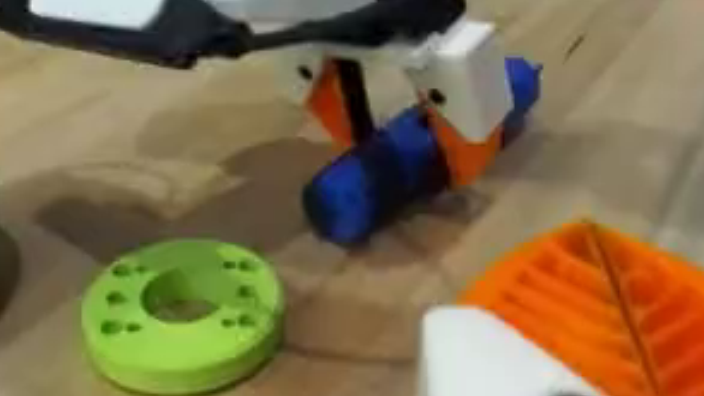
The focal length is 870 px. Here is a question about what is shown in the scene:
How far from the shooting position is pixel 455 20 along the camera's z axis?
1.397 ft

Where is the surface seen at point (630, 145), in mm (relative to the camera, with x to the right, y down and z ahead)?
(180, -34, 559)

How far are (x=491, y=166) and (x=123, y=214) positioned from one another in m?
0.217

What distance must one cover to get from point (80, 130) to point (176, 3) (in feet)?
0.759

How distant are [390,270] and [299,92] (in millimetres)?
122

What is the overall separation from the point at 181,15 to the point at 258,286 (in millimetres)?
128

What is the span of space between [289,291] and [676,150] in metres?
0.281

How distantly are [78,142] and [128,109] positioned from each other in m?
0.048

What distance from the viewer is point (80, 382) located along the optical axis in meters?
0.377

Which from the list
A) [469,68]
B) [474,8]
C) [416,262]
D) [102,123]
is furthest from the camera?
[474,8]

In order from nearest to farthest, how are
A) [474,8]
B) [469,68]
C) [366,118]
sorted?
[469,68]
[366,118]
[474,8]

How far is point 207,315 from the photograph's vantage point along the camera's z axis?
1.332ft

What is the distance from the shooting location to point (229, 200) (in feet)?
1.615

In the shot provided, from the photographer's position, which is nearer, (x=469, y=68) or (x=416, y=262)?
(x=469, y=68)

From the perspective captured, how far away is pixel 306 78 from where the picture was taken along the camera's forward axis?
0.486m

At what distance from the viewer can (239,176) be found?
51.1cm

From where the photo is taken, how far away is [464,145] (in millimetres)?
461

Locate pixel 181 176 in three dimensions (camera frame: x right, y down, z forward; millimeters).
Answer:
(-98, -13, 509)

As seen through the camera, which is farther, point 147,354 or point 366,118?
point 366,118

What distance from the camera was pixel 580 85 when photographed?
625 mm

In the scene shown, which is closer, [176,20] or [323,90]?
[176,20]

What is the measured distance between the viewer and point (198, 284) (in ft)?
1.349

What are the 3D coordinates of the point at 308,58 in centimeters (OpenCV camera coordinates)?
(-2.3, -7.5, 47.2)
